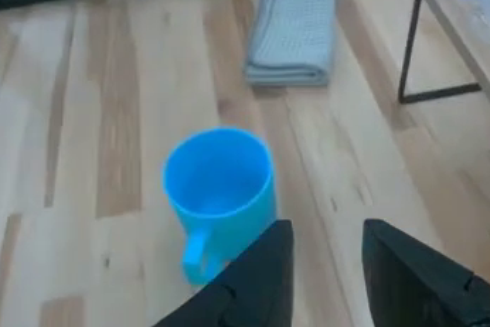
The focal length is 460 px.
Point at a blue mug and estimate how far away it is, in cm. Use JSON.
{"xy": [217, 173], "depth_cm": 41.3}
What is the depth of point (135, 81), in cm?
56.4
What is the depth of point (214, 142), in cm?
39.0
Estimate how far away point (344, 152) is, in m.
0.47
